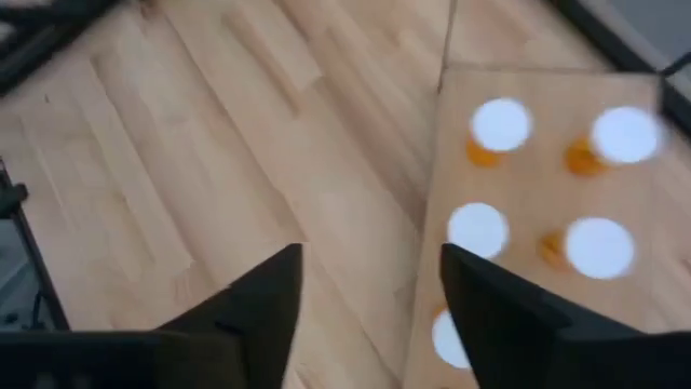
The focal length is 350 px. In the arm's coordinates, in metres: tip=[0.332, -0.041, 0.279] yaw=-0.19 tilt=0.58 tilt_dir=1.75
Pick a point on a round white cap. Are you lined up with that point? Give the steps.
Round white cap: at (627, 133)
Going straight down, the gripper lands at: (411, 259)
Gap right in the picture ≈ 0.167 m
Gap up in the picture ≈ 0.092 m
Picture right, in the arm's axes = (cos(yaw), sin(yaw)) = (cos(-0.19), sin(-0.19)) = (0.982, -0.189)
Picture up, in the arm's axes = (-sin(yaw), cos(yaw)) = (0.189, 0.982)
Move = gap right * picture right + gap up * picture up = 0.167 * (0.982, -0.189) + 0.092 * (0.189, 0.982) = (0.181, 0.059) m
Goal = tip + move = (0.332, -0.041) + (0.181, 0.059) = (0.513, 0.018) m
Distance to move = sqrt(0.181^2 + 0.059^2) = 0.190 m
Lined up (within 0.02 m)? 0.190 >= 0.02, so no
